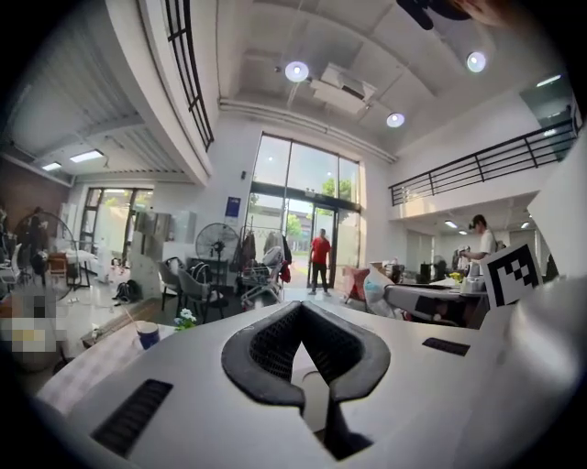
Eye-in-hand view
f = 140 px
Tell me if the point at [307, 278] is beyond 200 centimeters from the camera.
Yes.
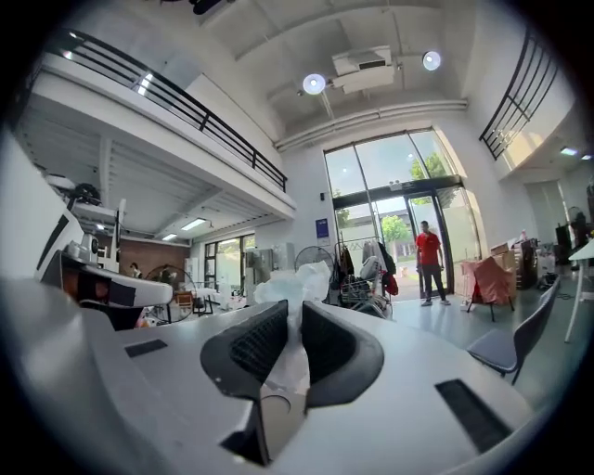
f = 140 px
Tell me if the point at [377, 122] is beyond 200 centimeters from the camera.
Yes.
